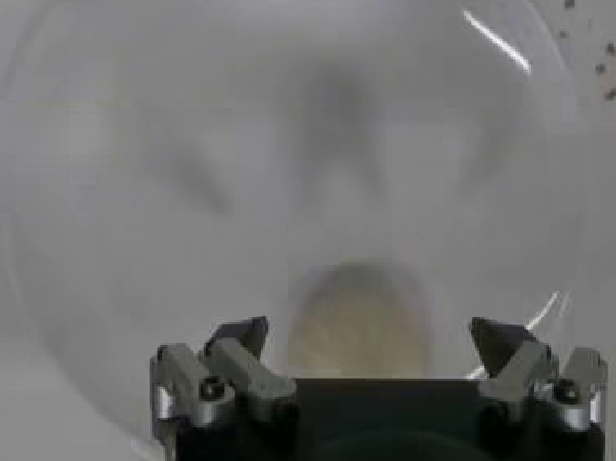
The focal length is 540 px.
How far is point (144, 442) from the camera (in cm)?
27.3
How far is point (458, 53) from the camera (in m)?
0.318
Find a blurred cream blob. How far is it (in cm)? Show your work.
Position in the image: (360, 321)
Edge pixels: (294, 322), (425, 322)
Size in the image = 425 - 294 = 131 px
True size ≈ 7.7 cm
Depth = focal length × true size / size in the image = 540 × 7.7 / 131 = 31.7 cm
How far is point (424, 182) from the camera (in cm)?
31.8
